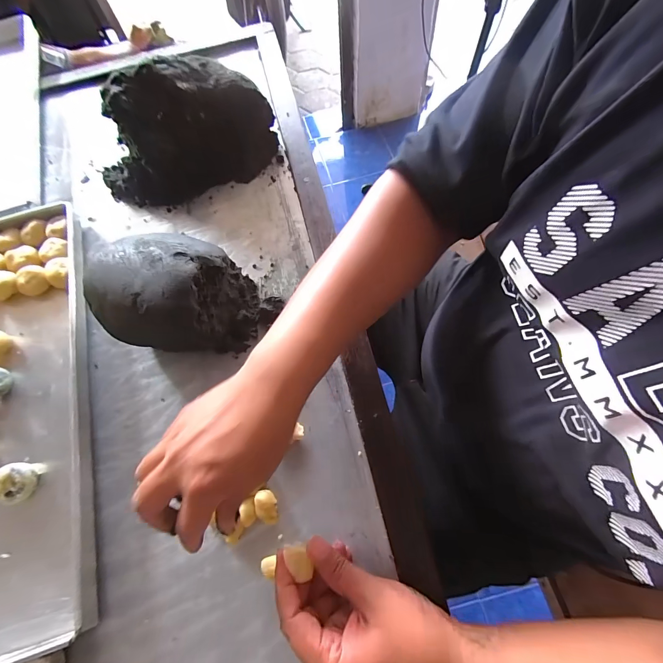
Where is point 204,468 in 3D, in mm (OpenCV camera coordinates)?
(-90, 97, 234)

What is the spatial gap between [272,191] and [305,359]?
0.324 metres

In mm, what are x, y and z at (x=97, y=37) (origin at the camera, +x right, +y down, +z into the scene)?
(-1258, -1582, 1792)

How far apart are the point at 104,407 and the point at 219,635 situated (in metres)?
0.256

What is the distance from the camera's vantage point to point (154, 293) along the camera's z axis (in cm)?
30.9

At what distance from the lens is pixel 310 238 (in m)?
0.449

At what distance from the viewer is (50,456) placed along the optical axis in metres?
0.359

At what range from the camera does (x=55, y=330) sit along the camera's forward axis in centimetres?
41.6

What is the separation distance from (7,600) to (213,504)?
0.818 ft

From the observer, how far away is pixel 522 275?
0.241 m

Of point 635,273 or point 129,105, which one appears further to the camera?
point 129,105

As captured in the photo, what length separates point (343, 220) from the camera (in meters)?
1.422

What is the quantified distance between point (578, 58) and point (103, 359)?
50.0cm

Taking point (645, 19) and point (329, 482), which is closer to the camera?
point (645, 19)

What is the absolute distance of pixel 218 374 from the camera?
39.0cm

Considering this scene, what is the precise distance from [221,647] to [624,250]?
0.416m

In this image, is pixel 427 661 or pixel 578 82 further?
pixel 427 661

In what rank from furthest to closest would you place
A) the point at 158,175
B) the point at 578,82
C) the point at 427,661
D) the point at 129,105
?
the point at 158,175 > the point at 129,105 > the point at 427,661 > the point at 578,82

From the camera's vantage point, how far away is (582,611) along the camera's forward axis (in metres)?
0.483

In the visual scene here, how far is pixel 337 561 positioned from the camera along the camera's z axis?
26.9 centimetres

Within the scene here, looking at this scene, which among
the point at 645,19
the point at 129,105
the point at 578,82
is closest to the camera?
the point at 645,19

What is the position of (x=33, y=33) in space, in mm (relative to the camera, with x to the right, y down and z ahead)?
(-548, -548, 612)

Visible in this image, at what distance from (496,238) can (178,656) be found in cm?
44.1
